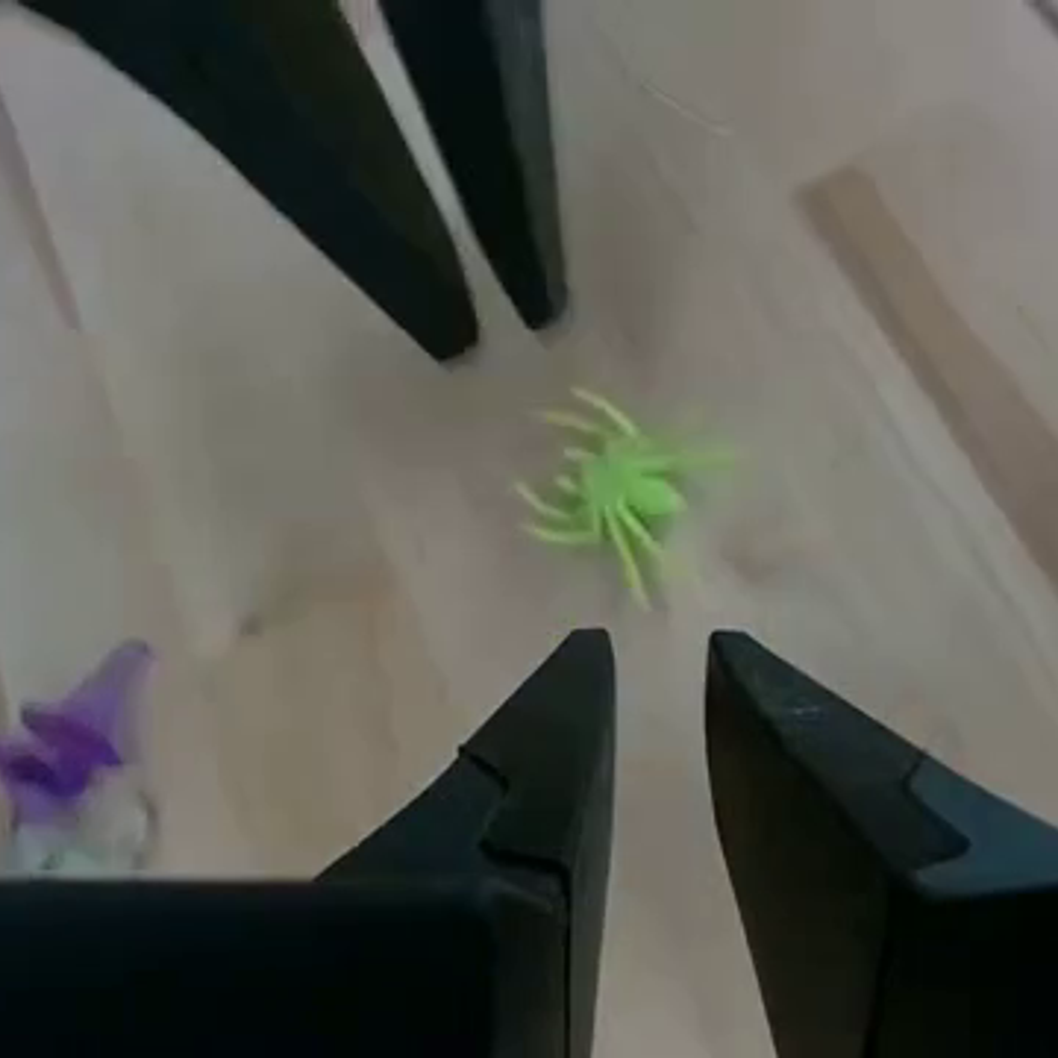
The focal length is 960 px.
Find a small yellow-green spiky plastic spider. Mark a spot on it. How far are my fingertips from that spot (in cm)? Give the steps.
Where the fingertips would meet: at (680, 684), depth ≈ 10.9 cm
Small yellow-green spiky plastic spider: at (624, 498), depth ≈ 15.0 cm
Ahead = object depth - fingertip depth = 15.0 - 10.9 = 4.1 cm
Right of the fingertips ≈ -0.5 cm
Down from the fingertips ≈ -2.2 cm
Straight-line distance = sqrt(ahead^2 + right^2 + down^2) = sqrt(4.1^2 + (-0.5)^2 + (-2.2)^2) = 4.7 cm
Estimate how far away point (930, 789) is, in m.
0.070
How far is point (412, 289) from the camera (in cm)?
12.3
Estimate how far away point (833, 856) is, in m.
0.070
